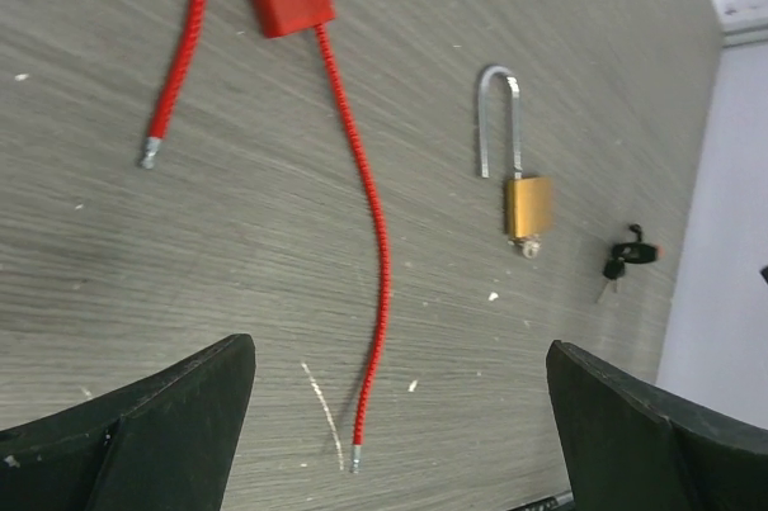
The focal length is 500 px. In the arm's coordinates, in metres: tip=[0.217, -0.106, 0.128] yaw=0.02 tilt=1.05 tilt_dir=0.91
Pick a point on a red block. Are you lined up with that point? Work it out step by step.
Red block: pixel (288, 9)
Spot straight below the gripper: (212, 302)
Offset right in the image: about 0.029 m
Offset up in the image: about 0.129 m
Image right, in the arm's axes = (cos(yaw), sin(yaw)) = (cos(0.02), sin(0.02)) = (1.000, 0.020)
Image up, in the arm's axes = (-sin(yaw), cos(yaw)) = (-0.020, 1.000)
Move = offset right * image right + offset up * image up = 0.029 * (1.000, 0.020) + 0.129 * (-0.020, 1.000) = (0.026, 0.130) m
Goal = tip + move = (0.217, -0.106) + (0.026, 0.130) = (0.243, 0.024) m
Length of the move = sqrt(0.026^2 + 0.130^2) = 0.133 m
Lined up (within 0.02 m)? 0.133 >= 0.02, so no
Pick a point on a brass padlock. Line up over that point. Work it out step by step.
Brass padlock: pixel (528, 194)
Spot straight below the gripper: (212, 302)
Offset right in the image: about 0.250 m
Offset up in the image: about 0.059 m
Image right, in the arm's axes = (cos(yaw), sin(yaw)) = (cos(0.02), sin(0.02)) = (1.000, 0.020)
Image up, in the arm's axes = (-sin(yaw), cos(yaw)) = (-0.020, 1.000)
Move = offset right * image right + offset up * image up = 0.250 * (1.000, 0.020) + 0.059 * (-0.020, 1.000) = (0.249, 0.064) m
Goal = tip + move = (0.217, -0.106) + (0.249, 0.064) = (0.466, -0.042) m
Length of the move = sqrt(0.249^2 + 0.064^2) = 0.257 m
Lined up already (within 0.02 m)? 0.257 >= 0.02, so no
